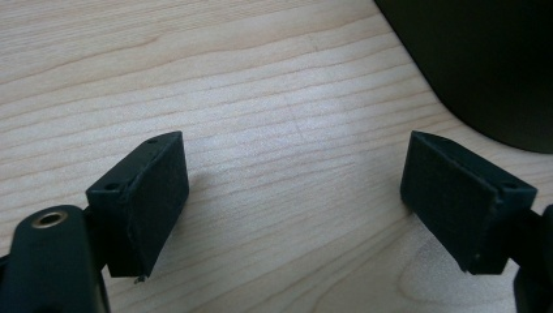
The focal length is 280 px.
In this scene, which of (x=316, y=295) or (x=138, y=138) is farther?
(x=138, y=138)

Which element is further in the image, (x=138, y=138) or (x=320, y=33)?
(x=320, y=33)

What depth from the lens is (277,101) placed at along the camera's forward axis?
0.388 feet

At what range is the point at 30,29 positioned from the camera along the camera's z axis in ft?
0.44

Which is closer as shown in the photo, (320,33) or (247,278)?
(247,278)

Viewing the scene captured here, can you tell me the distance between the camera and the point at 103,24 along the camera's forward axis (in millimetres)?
135

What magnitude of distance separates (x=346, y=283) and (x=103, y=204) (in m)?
0.07

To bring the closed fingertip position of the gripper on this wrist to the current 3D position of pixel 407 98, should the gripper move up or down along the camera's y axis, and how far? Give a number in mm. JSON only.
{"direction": "up", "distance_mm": 20}

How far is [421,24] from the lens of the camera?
117mm

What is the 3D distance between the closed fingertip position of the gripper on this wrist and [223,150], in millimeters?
25

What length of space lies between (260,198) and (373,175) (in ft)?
0.14

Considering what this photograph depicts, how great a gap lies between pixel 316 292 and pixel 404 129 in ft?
0.23

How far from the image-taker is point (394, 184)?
0.10 metres

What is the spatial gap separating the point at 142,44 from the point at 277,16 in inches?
2.57

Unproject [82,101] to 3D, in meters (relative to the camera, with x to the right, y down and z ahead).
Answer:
(-0.081, -0.023, 0.117)

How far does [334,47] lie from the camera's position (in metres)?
0.13

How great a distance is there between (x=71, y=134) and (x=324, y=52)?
0.365 feet

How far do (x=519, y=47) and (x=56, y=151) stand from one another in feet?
0.53

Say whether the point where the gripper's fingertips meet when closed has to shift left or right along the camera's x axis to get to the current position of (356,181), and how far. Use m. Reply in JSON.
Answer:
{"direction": "right", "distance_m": 0.025}

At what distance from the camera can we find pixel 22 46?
0.423 ft

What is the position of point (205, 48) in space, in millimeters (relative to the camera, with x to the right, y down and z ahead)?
(-33, -50, 130)

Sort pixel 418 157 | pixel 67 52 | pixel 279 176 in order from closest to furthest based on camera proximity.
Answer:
pixel 418 157
pixel 279 176
pixel 67 52

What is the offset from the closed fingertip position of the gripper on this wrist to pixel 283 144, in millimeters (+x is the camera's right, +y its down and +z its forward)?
(-2, 0, 2)

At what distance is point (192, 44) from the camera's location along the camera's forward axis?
13.1cm

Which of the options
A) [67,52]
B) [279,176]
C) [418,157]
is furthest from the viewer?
[67,52]

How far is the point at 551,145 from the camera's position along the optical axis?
10.3 centimetres

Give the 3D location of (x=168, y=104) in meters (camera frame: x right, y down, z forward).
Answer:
(-0.044, -0.021, 0.117)
